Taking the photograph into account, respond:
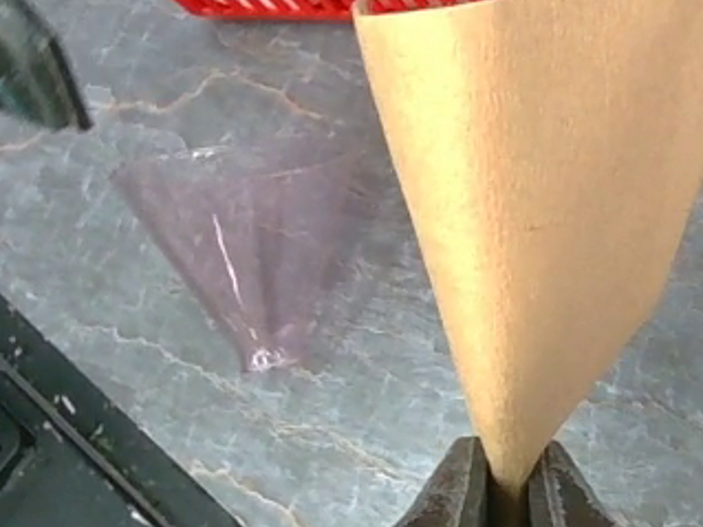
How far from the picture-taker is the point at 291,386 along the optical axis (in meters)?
0.469

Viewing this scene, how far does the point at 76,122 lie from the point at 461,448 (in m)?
0.068

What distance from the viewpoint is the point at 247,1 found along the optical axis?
537mm

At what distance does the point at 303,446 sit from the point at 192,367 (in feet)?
0.255

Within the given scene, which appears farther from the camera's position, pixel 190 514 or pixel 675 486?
pixel 190 514

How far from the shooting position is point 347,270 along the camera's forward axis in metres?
0.482

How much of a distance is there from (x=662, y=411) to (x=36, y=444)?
1.046 feet

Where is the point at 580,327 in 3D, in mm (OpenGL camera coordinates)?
(30, -8, -122)

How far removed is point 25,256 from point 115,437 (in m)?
0.127

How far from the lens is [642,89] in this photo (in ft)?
0.371

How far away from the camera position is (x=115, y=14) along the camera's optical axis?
0.614 meters

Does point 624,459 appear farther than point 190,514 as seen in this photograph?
No

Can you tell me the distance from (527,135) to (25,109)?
68mm

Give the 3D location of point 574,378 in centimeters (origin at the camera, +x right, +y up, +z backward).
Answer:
(3.0, -1.5, -12.4)

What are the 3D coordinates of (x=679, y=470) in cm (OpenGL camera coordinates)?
(13.8, -8.7, -37.9)

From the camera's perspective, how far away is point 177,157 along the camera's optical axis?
552 millimetres

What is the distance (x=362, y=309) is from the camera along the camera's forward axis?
1.542 ft

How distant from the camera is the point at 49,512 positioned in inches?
19.49

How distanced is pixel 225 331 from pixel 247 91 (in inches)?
5.59

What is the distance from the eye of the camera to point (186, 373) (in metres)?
0.497
